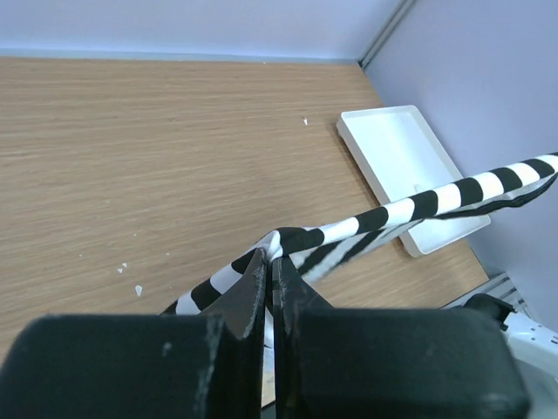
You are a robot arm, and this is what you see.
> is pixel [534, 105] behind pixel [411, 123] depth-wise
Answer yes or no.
No.
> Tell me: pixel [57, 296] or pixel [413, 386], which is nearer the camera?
Pixel [413, 386].
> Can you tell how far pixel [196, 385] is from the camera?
29 mm.
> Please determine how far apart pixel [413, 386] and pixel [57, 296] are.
552 mm.
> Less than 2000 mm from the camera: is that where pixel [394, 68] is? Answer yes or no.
Yes.
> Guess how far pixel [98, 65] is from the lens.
666 mm.
